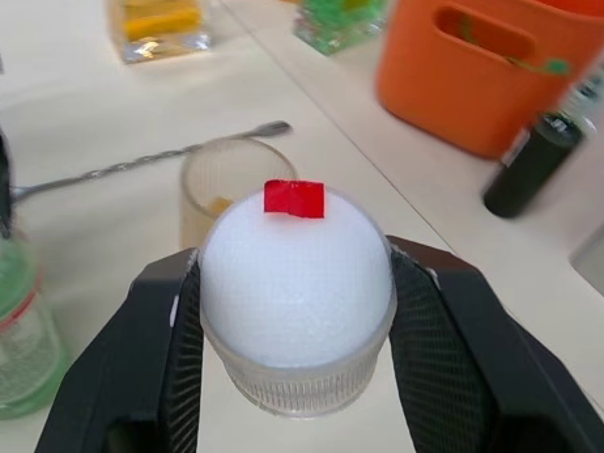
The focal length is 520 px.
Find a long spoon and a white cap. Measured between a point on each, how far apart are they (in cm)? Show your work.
Long spoon: pixel (152, 159), depth ~ 42.3 cm
White cap: pixel (294, 291), depth ~ 8.8 cm
Difference across the image ~ 10.4 cm
Depth difference = 42.3 - 8.8 = 33.5 cm
Straight-line distance = sqrt(difference across the image**2 + depth difference**2) = sqrt(10.4**2 + 33.5**2) = 35.1 cm
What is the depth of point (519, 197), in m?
0.399
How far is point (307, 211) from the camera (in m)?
0.096
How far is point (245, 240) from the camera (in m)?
0.096
